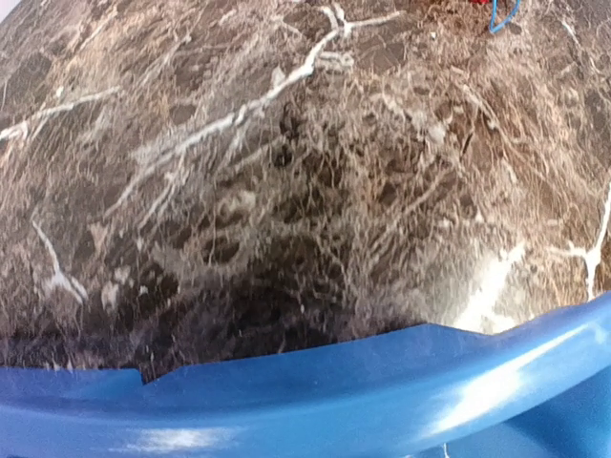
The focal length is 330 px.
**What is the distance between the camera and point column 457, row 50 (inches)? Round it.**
It's roughly 7 in from the lens.

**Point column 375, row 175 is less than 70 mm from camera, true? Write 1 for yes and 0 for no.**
0

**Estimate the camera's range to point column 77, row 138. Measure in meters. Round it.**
I'd estimate 0.18 m.

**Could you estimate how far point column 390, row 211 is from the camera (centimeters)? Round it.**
The depth is 16 cm.

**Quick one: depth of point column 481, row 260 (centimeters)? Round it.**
15 cm.

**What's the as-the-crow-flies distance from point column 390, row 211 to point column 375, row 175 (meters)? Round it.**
Somewhere around 0.02 m.

